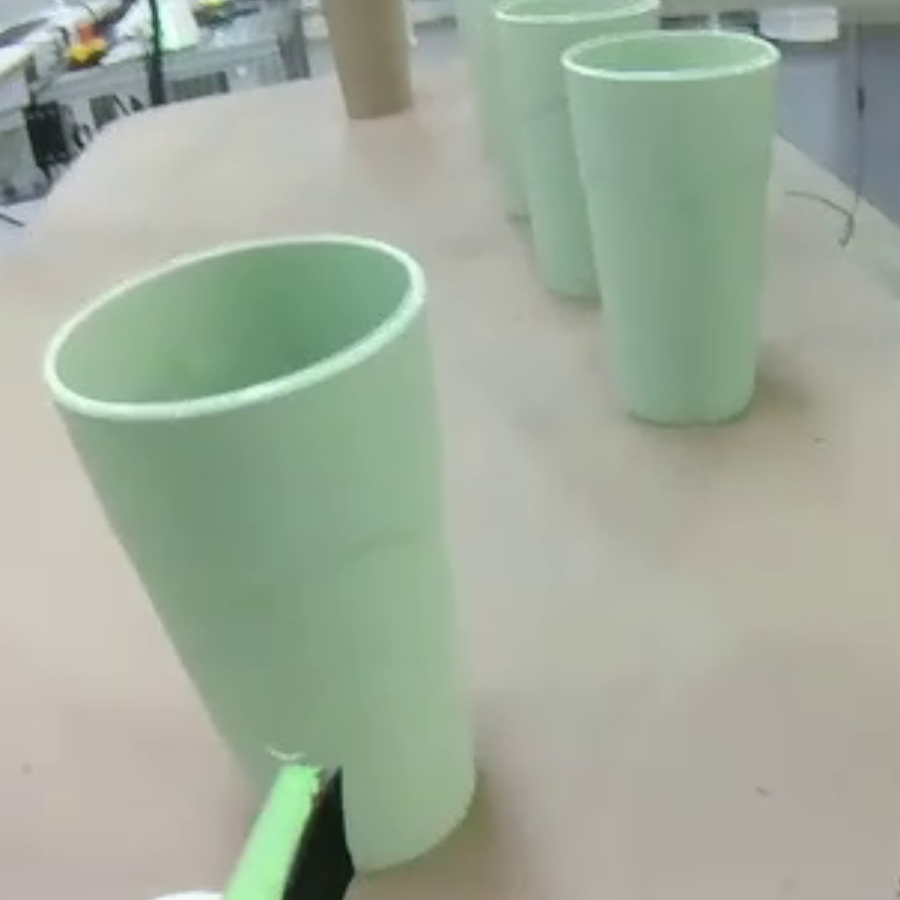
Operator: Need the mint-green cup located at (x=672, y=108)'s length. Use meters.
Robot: ~0.178 m
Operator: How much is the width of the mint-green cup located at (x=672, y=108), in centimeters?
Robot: ~7.3 cm
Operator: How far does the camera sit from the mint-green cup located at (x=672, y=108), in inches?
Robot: ~15.4 in
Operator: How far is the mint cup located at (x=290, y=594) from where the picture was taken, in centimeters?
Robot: ~22.8 cm
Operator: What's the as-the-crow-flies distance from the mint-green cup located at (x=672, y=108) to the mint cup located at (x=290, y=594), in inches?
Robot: ~10.0 in
